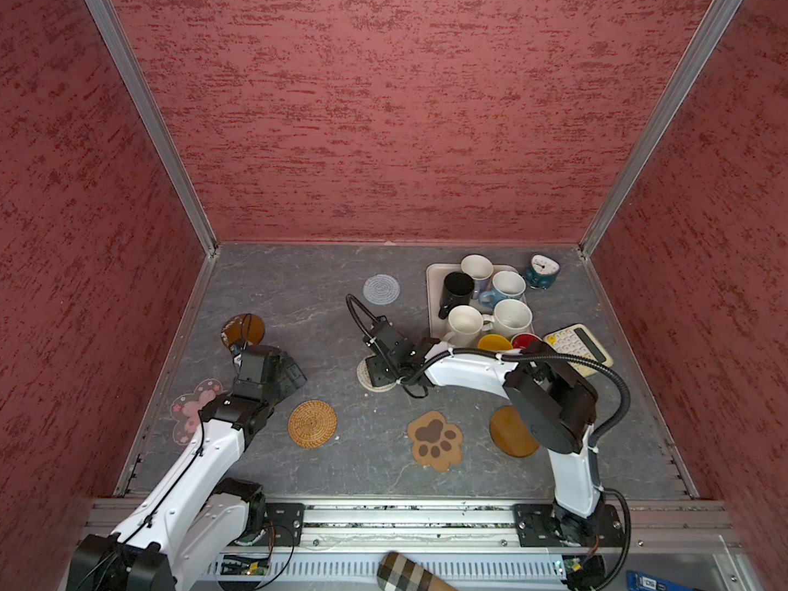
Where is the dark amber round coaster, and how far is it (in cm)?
(236, 328), 105.7 cm
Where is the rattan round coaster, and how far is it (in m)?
(311, 423), 0.886 m
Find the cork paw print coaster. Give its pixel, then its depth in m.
(436, 441), 0.859 m
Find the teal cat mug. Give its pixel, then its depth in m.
(542, 270), 1.120 m
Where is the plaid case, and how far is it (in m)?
(402, 577), 0.678 m
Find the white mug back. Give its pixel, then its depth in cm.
(476, 265), 109.6 cm
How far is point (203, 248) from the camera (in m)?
1.260
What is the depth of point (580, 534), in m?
0.649
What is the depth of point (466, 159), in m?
1.024
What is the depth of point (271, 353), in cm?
67.4
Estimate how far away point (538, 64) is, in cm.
84.6
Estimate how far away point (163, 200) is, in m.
1.014
